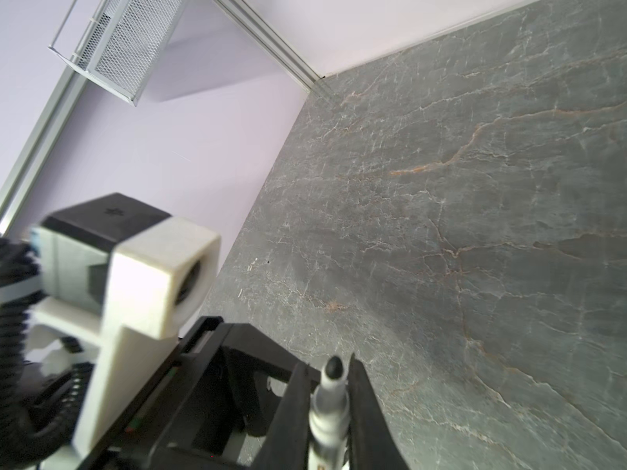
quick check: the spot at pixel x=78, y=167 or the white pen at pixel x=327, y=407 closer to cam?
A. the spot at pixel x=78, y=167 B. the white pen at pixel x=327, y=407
B. the white pen at pixel x=327, y=407
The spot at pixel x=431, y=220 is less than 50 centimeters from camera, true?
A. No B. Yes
B. Yes
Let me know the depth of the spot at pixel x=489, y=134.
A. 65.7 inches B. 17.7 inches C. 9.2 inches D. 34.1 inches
C. 9.2 inches
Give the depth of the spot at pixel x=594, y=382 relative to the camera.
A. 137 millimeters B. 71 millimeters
A. 137 millimeters
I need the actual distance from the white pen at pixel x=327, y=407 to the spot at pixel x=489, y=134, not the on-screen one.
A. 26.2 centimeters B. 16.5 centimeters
A. 26.2 centimeters
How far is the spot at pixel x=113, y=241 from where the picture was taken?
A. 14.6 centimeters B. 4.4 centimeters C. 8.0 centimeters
C. 8.0 centimeters
